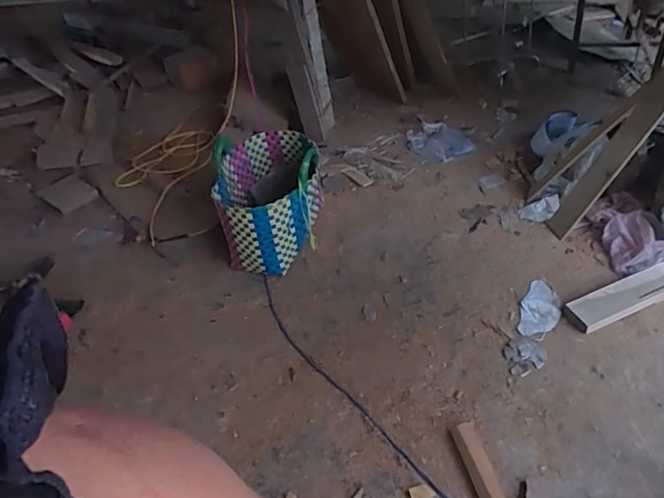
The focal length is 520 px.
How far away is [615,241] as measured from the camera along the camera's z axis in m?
1.764

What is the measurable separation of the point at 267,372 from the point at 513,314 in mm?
791

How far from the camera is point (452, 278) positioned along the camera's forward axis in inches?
69.50

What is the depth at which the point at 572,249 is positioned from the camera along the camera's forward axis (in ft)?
5.919

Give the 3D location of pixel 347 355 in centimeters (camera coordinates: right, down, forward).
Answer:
(4.9, 32.5, 157.9)

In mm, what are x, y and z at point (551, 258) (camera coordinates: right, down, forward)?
(794, 35, 1812)

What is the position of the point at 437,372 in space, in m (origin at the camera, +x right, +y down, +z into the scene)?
(0.305, 0.357, 1.473)

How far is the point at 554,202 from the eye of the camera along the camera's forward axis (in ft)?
6.465

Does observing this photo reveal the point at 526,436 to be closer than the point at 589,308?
Yes

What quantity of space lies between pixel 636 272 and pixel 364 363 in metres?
0.973

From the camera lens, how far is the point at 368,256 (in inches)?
73.87

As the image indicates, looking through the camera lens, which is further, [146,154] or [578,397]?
[146,154]

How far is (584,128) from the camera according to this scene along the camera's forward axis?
2270 millimetres

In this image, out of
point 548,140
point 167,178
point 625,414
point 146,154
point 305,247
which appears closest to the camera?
point 625,414

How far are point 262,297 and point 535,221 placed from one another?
1.072 m

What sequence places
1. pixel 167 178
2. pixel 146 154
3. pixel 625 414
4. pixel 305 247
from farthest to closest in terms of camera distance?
1. pixel 146 154
2. pixel 167 178
3. pixel 305 247
4. pixel 625 414

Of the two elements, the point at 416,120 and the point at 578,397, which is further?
the point at 416,120

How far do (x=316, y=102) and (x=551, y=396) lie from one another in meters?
1.855

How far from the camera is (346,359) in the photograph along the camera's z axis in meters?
1.571

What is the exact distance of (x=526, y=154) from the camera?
8.320 ft

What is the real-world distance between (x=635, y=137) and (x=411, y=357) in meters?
1.055

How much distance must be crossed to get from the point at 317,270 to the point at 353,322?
26.9 centimetres

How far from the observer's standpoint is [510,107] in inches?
105.27
